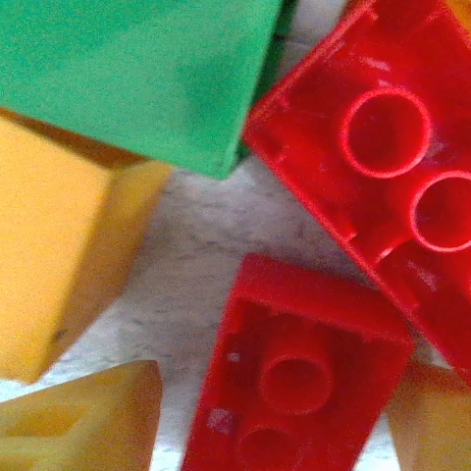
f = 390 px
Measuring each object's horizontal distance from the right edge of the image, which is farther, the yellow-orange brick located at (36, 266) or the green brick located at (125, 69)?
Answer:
the yellow-orange brick
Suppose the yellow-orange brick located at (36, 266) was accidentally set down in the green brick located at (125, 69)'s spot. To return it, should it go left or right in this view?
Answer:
left
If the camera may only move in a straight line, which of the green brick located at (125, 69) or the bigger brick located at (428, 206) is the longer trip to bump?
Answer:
the bigger brick
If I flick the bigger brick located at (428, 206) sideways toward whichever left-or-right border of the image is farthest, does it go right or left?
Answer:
left
